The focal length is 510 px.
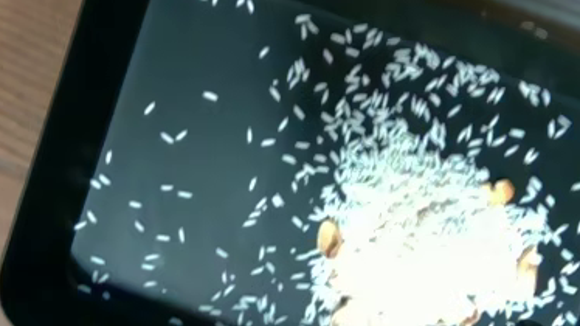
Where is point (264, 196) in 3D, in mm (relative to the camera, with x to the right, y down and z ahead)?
(-12, 16, 244)

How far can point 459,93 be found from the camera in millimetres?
239

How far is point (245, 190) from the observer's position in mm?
244

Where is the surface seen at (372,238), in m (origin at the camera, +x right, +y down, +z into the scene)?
(0.040, 0.036, 0.238)

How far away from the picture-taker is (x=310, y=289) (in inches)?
9.65

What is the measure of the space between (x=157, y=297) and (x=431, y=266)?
0.442ft

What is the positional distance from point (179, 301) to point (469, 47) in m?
0.18

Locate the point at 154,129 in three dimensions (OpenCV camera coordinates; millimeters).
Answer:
(-65, -16, 245)

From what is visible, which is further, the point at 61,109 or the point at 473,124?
the point at 473,124

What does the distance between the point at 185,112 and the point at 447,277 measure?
14.8 cm

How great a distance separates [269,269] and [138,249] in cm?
6.5

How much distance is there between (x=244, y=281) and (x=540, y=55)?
0.17 meters

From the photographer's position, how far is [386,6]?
0.751 feet

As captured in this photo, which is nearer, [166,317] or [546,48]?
[546,48]

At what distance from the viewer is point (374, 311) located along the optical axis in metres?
0.24

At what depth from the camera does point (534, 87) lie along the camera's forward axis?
0.779ft

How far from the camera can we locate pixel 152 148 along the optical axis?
0.805 feet

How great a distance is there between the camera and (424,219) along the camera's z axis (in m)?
0.24

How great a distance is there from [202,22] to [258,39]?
0.091ft

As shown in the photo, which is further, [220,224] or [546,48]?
[220,224]

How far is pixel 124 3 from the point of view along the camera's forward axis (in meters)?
0.23
